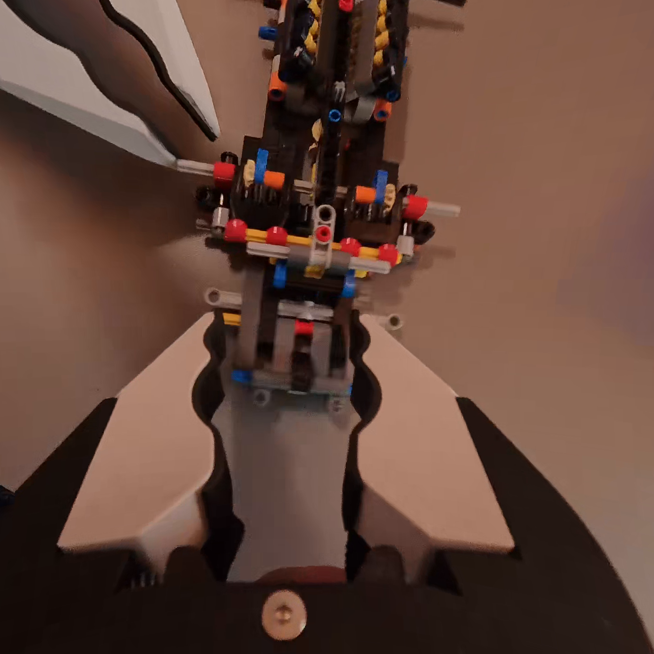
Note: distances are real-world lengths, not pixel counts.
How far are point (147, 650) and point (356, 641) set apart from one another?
25mm

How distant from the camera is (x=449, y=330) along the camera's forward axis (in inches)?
7.37

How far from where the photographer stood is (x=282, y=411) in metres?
0.168

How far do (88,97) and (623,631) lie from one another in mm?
183

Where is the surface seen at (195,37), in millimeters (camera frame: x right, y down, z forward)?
(-65, -139, 189)

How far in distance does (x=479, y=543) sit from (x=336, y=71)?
0.179 meters

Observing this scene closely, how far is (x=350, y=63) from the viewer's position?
0.546 feet

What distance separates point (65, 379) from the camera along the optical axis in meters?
0.155

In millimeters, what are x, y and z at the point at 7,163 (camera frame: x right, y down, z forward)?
(-146, -74, 164)

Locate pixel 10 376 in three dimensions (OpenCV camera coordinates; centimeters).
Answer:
(-13.9, 2.2, 15.1)

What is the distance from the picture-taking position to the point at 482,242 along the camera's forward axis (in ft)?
0.645

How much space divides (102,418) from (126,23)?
0.125 metres

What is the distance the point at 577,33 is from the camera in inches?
8.76

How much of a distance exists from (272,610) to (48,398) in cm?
15.5

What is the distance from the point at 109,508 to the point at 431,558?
5.5 centimetres

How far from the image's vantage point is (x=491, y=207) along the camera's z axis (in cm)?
20.0

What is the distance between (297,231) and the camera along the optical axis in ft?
0.526

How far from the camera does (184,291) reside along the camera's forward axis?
0.169 m
